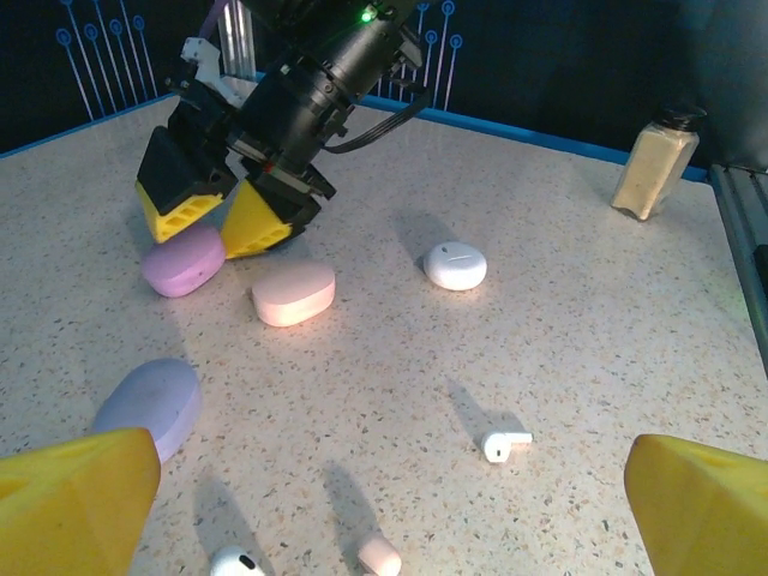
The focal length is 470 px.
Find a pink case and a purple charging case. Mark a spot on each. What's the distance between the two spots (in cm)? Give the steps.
Pink case: at (180, 264), depth ≈ 32.2 cm
Purple charging case: at (159, 399), depth ≈ 23.7 cm
Offset in the image plane ≈ 7.7 cm
Depth offset = 32.2 − 23.7 = 8.5 cm
Distance = √(offset in the image plane² + depth offset²) = √(7.7² + 8.5²) = 11.5 cm
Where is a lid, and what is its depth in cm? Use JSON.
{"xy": [681, 117], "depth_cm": 41.1}
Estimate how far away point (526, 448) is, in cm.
26.0
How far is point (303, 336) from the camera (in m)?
0.314
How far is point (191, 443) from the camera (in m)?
0.248
